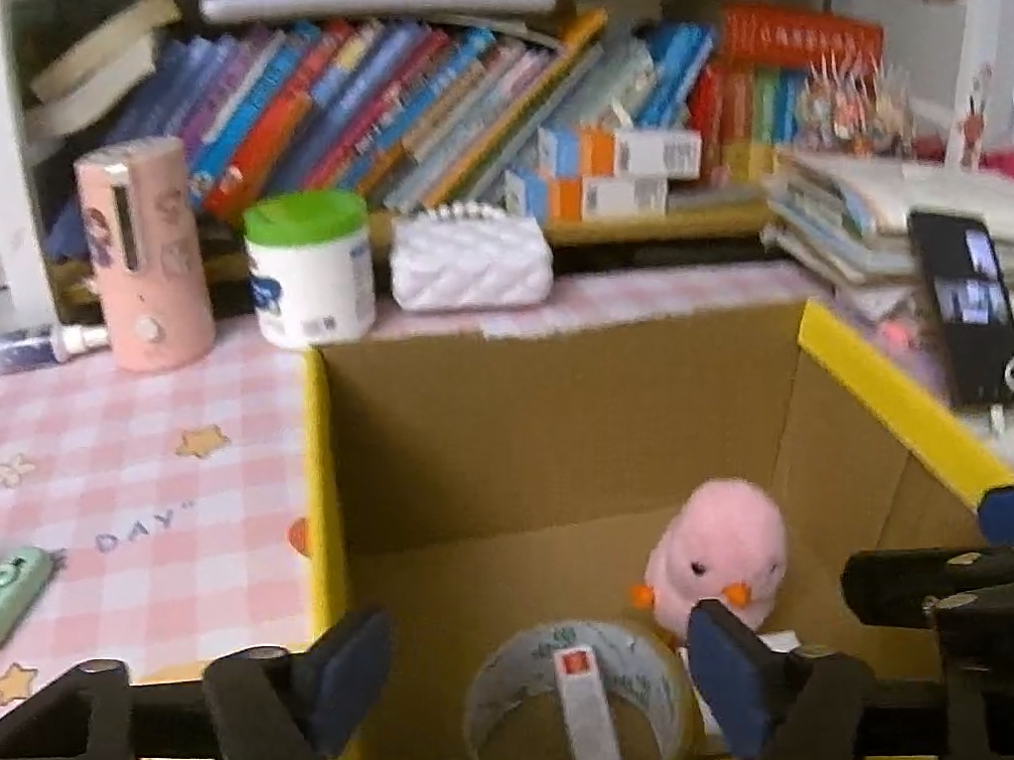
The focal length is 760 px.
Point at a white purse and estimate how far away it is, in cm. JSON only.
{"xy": [472, 260], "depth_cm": 56.5}
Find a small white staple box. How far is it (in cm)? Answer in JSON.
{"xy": [589, 708], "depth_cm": 25.8}
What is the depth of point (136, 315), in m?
0.486
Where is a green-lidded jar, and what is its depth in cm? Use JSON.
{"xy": [308, 271], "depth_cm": 50.1}
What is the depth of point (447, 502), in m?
0.358
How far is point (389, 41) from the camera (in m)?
0.591
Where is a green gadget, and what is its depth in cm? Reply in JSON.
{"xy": [3, 598], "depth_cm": 30.0}
